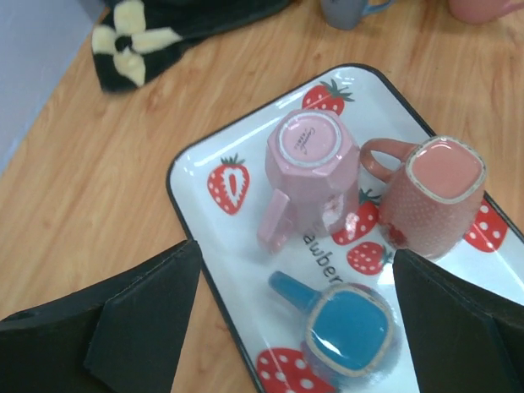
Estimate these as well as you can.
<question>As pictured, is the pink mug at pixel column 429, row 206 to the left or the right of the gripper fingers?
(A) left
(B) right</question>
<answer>(B)</answer>
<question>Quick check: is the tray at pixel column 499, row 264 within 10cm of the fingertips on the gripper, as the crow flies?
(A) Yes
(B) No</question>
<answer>(B)</answer>
